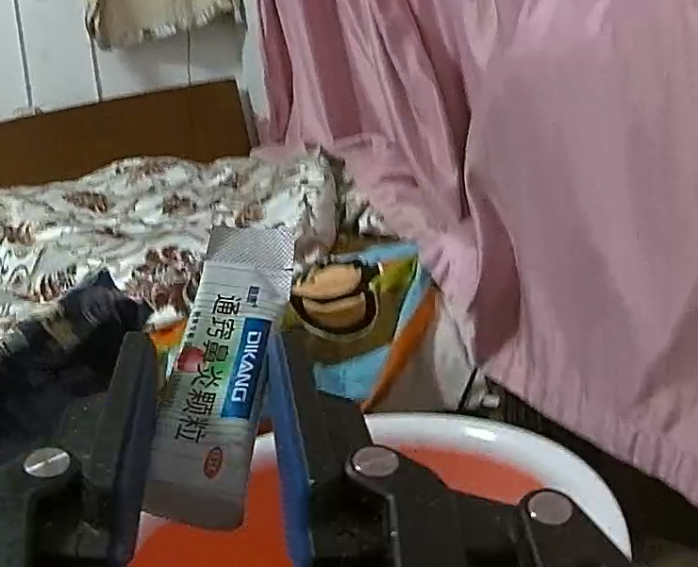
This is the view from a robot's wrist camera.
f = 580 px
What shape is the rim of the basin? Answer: Round and curved
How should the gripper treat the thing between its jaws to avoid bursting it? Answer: Hold it gently and avoid squeezing it too hard.
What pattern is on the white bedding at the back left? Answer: It has a print of reddish-brown floral-looking motifs.
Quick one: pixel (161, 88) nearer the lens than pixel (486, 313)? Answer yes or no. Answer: No
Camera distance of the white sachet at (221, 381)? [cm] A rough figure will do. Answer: 12 centimetres
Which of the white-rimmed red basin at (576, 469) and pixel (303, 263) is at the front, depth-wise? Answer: The white-rimmed red basin at (576, 469)
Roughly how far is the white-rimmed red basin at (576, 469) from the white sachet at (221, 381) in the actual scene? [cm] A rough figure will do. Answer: 26 centimetres
